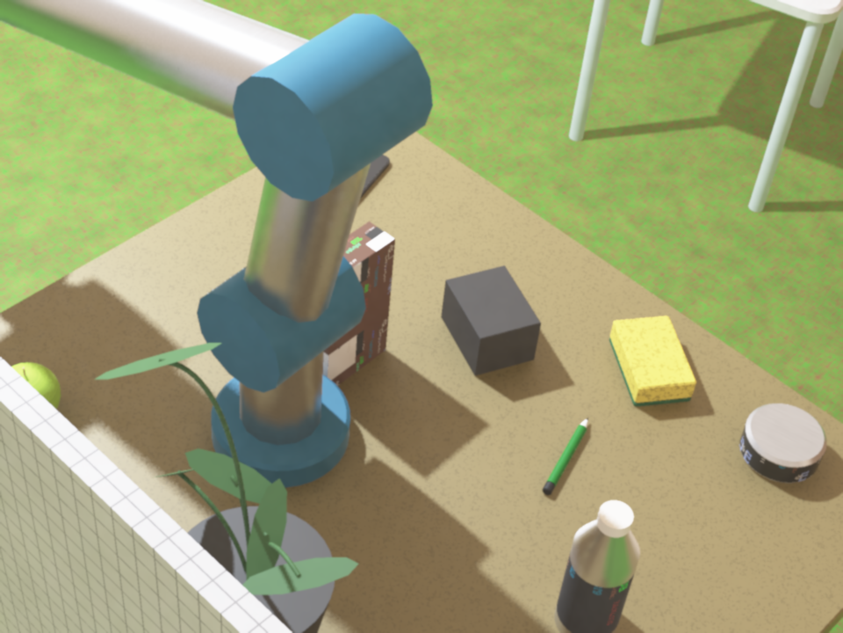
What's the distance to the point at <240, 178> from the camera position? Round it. 1.8 m
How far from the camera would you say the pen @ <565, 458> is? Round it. 1.5 m
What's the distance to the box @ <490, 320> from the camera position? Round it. 1.6 m
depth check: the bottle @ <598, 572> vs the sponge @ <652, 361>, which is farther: The sponge
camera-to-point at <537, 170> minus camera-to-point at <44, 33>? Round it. 1.5 m
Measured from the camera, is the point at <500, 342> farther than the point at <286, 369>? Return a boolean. True
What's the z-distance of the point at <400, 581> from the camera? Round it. 1.4 m
